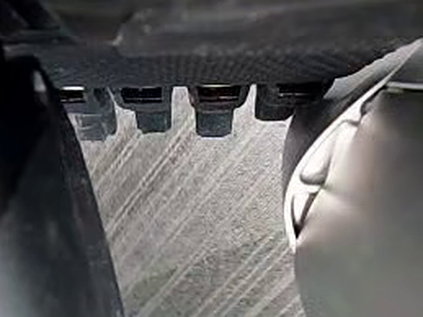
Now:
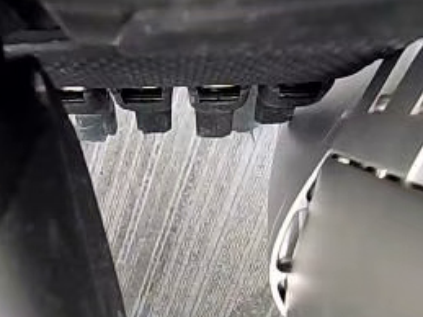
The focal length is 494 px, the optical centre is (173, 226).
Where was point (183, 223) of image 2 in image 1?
[183, 156]
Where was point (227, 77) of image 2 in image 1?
on the gripper
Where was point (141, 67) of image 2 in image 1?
on the gripper
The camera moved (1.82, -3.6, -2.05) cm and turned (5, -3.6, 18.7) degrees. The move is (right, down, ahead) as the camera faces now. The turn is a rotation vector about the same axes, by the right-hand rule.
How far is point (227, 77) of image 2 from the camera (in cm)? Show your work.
Match in image 1: it moves with the camera, so can't triangulate
Depth by eye ~ 9.5 cm
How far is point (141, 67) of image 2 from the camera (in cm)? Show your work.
Match in image 1: it moves with the camera, so can't triangulate
Depth by eye ~ 8.6 cm
